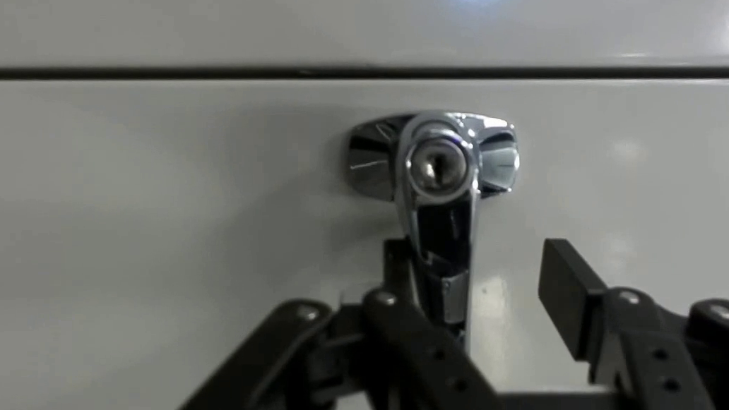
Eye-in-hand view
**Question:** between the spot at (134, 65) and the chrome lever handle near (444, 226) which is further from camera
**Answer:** the spot at (134, 65)

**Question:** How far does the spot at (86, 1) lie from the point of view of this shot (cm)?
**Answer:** 17.8 cm

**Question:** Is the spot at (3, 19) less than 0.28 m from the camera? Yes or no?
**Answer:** yes

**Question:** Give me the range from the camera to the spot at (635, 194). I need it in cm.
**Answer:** 17.6 cm

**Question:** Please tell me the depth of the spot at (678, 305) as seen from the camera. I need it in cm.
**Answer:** 18.1 cm

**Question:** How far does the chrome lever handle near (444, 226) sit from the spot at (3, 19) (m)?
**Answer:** 0.163 m

